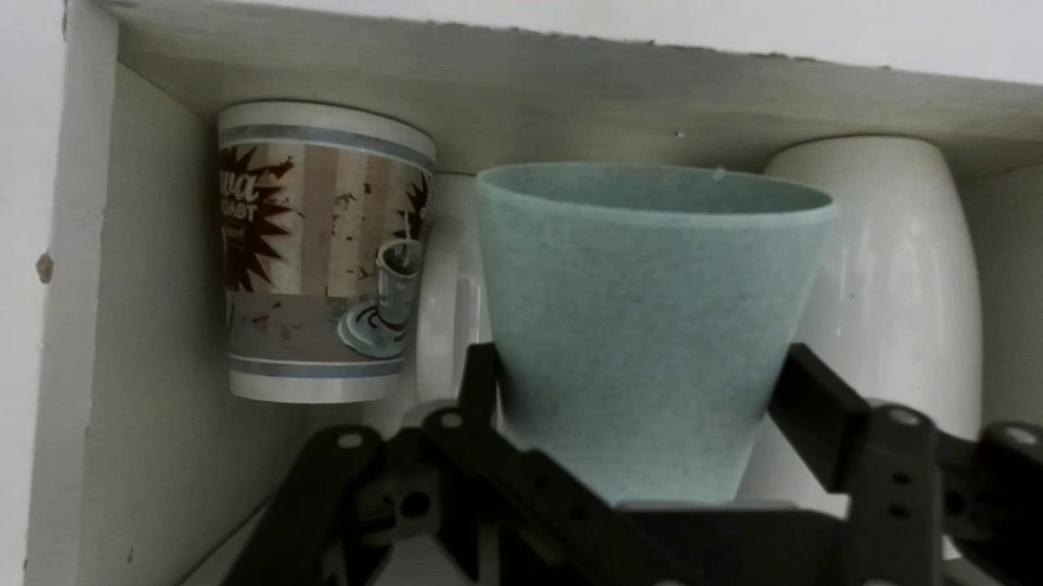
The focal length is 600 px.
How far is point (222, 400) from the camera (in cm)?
28.4
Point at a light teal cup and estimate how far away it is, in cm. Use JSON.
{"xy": [649, 261], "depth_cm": 11.4}
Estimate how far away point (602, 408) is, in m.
0.132
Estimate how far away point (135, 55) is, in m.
0.190
